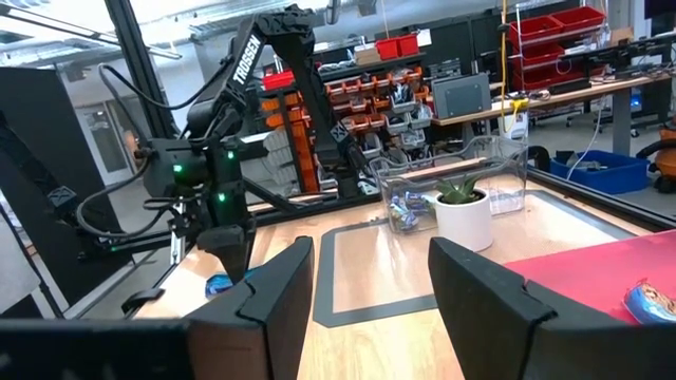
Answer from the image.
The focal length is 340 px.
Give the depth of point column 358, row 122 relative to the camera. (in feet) 7.7
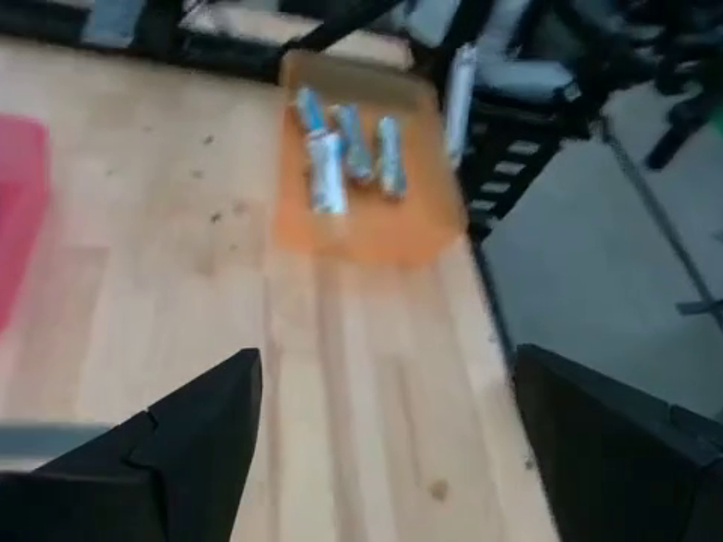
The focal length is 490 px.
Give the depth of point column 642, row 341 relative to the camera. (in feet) 6.1
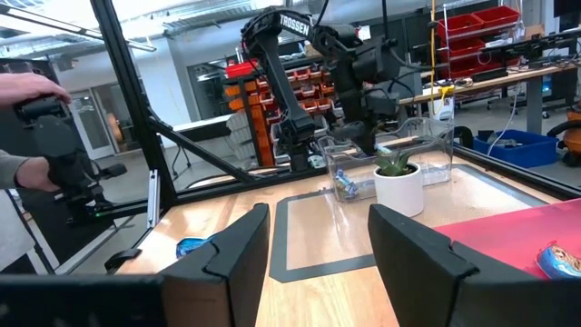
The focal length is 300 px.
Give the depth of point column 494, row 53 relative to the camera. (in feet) 12.9
